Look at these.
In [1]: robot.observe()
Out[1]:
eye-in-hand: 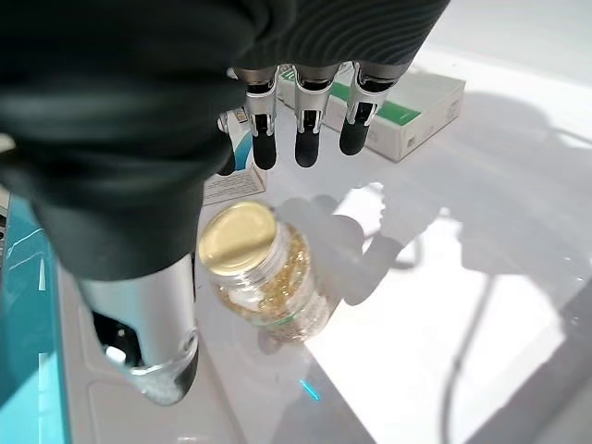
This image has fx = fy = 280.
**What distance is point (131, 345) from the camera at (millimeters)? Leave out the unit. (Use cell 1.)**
68

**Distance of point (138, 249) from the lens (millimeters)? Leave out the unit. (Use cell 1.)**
58

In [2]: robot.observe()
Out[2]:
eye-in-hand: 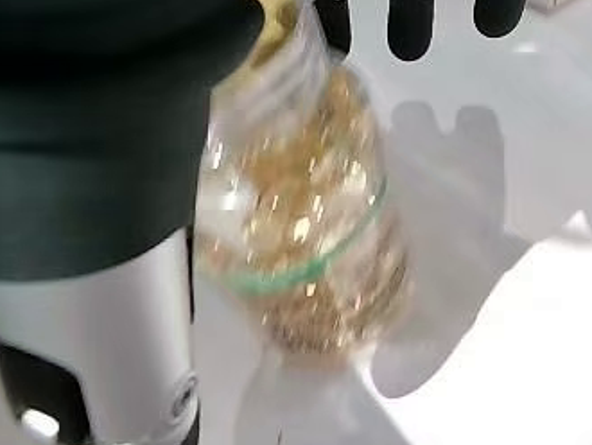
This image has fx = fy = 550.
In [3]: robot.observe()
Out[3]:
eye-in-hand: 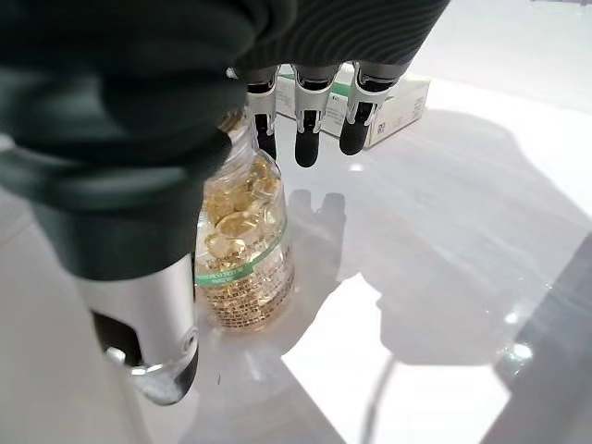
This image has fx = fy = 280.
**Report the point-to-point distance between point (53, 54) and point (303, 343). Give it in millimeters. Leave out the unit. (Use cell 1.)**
175

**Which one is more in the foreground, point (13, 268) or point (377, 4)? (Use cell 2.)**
point (13, 268)

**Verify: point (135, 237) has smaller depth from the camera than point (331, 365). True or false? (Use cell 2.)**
true

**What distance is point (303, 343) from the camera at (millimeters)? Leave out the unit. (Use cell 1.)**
178

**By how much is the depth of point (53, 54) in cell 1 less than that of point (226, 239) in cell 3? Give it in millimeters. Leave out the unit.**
65

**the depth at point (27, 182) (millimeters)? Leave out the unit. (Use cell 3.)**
48

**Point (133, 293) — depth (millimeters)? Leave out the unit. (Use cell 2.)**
70

